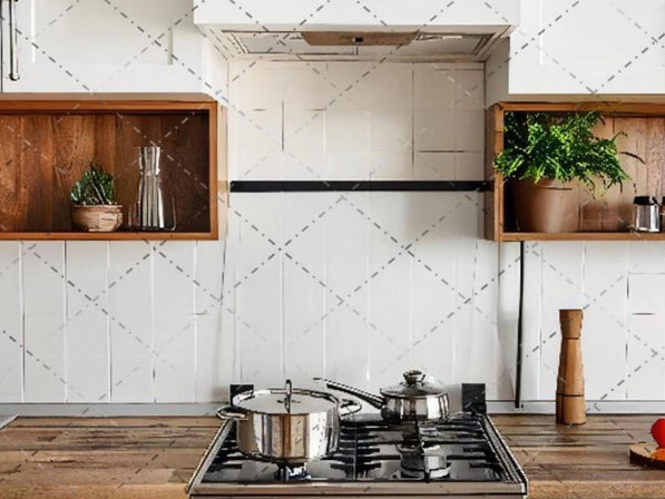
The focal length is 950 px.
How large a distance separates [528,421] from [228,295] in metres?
0.87

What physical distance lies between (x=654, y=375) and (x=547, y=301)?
36cm

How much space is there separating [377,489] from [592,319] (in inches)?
38.9

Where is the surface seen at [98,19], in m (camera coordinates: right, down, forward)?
(-0.55, -0.54, 2.19)

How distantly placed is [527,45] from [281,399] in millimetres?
1010

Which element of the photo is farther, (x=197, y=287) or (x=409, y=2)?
(x=197, y=287)

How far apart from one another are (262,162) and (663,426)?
121cm

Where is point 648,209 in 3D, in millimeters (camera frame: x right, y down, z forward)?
(806, -101, 2472)

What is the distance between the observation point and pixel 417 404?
7.68ft

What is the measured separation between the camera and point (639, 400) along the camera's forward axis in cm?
265

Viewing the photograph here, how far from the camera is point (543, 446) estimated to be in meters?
2.27

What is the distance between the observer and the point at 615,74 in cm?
227

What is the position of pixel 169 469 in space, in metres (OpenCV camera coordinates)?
(-0.35, 0.47, 2.03)

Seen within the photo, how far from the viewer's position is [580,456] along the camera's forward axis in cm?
217

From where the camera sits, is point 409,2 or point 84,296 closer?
point 409,2

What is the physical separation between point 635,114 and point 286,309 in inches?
40.8

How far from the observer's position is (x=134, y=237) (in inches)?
91.3

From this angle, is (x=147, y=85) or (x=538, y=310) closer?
(x=147, y=85)

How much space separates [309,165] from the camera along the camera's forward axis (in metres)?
2.60

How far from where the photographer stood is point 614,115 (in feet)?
8.22

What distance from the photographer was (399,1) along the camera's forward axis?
6.97ft
